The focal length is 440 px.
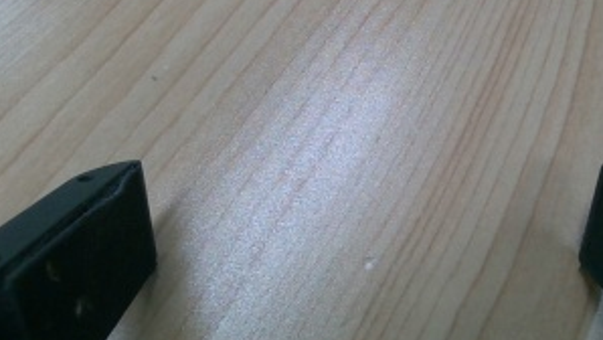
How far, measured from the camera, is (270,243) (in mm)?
98

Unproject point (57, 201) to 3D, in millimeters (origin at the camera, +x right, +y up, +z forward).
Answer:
(-37, -5, 71)

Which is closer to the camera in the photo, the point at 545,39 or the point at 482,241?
the point at 482,241

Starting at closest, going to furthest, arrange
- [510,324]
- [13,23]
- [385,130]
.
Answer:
1. [510,324]
2. [385,130]
3. [13,23]

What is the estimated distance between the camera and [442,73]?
114 mm

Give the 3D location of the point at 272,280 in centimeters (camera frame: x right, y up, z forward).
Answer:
(-0.6, -2.4, 9.5)

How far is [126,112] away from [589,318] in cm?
11.8

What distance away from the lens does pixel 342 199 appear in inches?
3.99

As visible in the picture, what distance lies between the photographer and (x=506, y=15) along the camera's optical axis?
0.397 ft

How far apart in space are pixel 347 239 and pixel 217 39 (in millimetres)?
66

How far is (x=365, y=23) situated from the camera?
122 mm

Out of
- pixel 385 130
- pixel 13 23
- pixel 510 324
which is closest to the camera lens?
pixel 510 324

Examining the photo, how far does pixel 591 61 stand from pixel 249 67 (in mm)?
92

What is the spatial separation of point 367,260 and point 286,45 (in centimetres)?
6.2

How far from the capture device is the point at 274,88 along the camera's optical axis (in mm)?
115

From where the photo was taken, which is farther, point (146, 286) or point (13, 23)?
point (13, 23)

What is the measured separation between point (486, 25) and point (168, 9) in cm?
8.9

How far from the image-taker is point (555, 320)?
3.41 inches

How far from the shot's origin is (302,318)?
91 mm

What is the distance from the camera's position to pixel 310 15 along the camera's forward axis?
0.125 m

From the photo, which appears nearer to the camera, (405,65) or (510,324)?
(510,324)

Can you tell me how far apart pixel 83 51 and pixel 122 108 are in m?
0.022

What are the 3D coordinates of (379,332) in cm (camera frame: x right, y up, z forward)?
(1.6, -3.4, 8.9)
